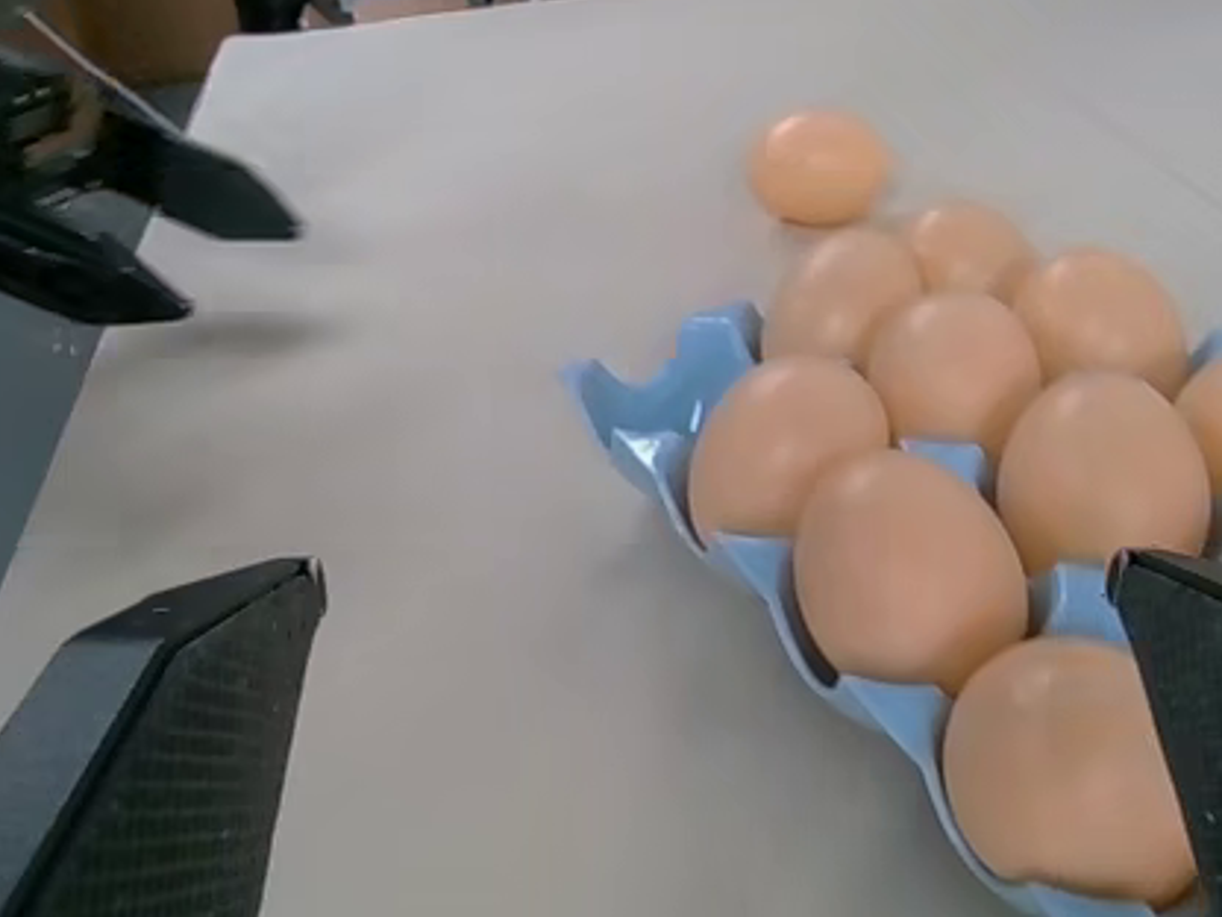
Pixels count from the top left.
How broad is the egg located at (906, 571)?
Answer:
Around 42 mm.
